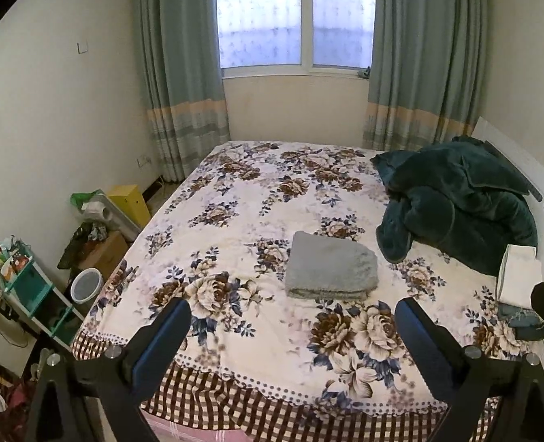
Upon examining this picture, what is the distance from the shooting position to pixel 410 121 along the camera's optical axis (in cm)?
152.4

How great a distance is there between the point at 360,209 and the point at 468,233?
1.721 ft

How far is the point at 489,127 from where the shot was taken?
3.709 feet

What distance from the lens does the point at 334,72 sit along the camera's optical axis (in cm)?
159.5

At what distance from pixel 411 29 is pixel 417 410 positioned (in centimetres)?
204.3

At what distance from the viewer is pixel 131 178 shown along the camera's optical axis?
1994 millimetres

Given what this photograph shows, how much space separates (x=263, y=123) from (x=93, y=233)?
1554 millimetres

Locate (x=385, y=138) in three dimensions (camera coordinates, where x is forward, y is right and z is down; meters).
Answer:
(1.663, 0.851, -0.630)

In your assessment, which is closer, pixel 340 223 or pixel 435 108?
pixel 340 223

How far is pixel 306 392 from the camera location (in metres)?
0.545

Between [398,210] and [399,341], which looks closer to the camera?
[399,341]

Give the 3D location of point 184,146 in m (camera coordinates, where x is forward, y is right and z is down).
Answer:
(2.090, -0.800, -0.678)

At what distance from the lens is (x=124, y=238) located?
1617 millimetres

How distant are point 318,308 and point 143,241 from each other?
0.845m

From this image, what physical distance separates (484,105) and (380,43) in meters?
0.916

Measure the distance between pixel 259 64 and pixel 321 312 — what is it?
1900 mm

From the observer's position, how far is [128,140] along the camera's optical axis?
1861 mm

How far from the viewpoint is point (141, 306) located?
0.781 meters

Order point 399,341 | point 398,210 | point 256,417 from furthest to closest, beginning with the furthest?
point 398,210, point 399,341, point 256,417

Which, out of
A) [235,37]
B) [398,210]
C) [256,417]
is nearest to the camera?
[256,417]

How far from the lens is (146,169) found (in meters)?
2.174

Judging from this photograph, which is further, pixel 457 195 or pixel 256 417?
pixel 457 195

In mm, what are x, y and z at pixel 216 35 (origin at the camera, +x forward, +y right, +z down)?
(1532, -471, -1464)
